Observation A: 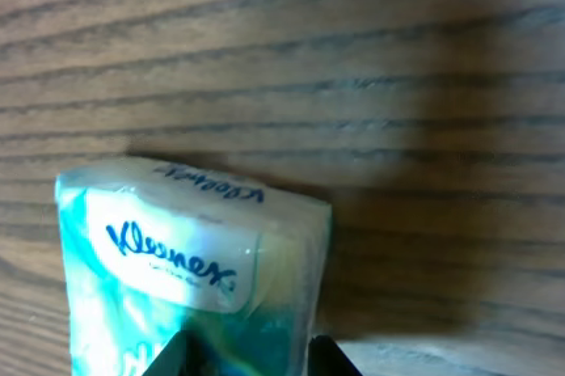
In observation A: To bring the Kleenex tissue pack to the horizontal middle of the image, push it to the right.
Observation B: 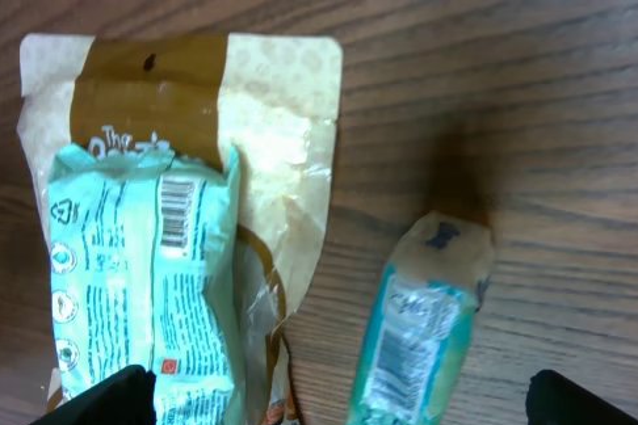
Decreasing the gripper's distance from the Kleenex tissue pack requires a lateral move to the right.
